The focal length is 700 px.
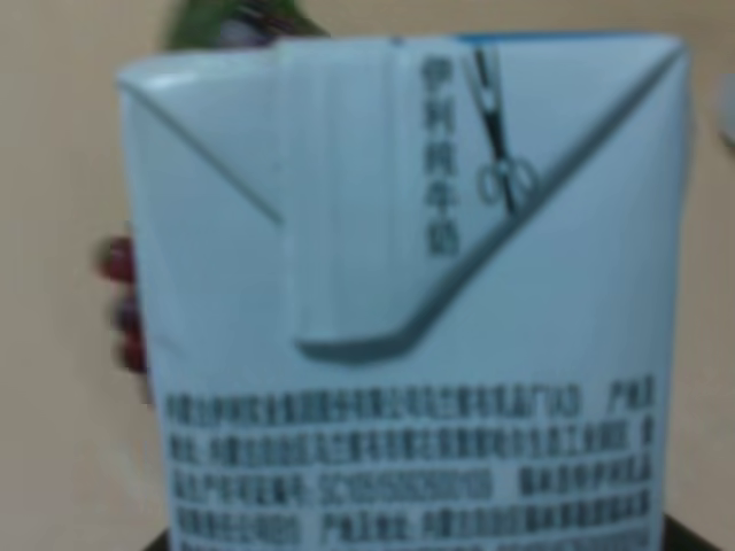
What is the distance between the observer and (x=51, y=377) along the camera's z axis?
11.25 inches

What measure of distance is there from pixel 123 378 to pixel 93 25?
16.0 centimetres

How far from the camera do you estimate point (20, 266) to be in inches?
11.66

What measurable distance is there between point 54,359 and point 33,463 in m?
0.041

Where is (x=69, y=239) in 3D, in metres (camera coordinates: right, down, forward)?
(-0.127, -0.016, 0.297)

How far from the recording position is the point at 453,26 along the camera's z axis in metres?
0.312

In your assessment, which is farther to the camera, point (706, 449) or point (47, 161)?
point (47, 161)

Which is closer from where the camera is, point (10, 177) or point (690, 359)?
point (690, 359)

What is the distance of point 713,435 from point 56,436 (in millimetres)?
254

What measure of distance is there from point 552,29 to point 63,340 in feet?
0.806

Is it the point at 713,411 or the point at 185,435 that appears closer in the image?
the point at 185,435

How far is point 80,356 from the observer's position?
28.7 cm

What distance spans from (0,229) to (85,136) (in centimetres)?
5.3

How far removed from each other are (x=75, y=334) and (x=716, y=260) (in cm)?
26.0

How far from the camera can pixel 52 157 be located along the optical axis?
30.6 centimetres

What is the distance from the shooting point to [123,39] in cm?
31.6

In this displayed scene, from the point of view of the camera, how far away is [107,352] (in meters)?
0.286

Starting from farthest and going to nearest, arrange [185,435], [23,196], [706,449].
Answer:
1. [23,196]
2. [706,449]
3. [185,435]

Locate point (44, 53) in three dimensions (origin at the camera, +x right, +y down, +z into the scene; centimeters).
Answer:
(-14.6, -10.0, 31.8)

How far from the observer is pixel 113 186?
0.301 m

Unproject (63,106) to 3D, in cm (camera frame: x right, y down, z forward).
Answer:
(-13.5, -7.5, 31.1)

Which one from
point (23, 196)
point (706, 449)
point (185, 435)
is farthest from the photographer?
point (23, 196)

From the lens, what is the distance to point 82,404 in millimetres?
283
